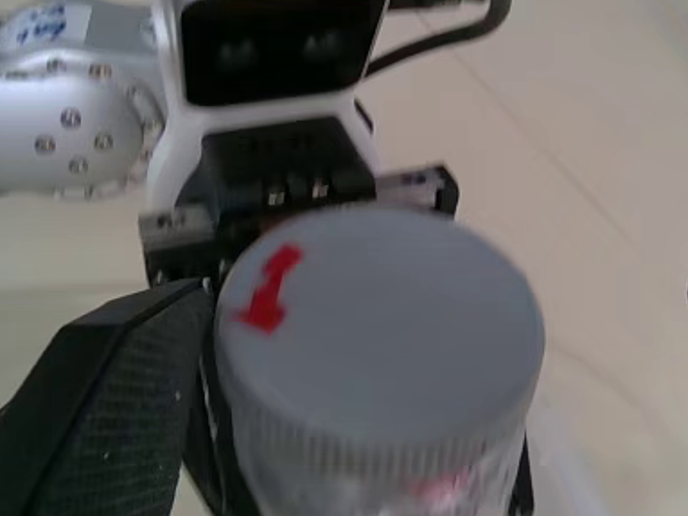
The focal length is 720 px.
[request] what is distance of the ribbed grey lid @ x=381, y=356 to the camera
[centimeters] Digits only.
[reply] 10.0
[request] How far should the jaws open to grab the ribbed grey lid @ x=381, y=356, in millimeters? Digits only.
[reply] 47
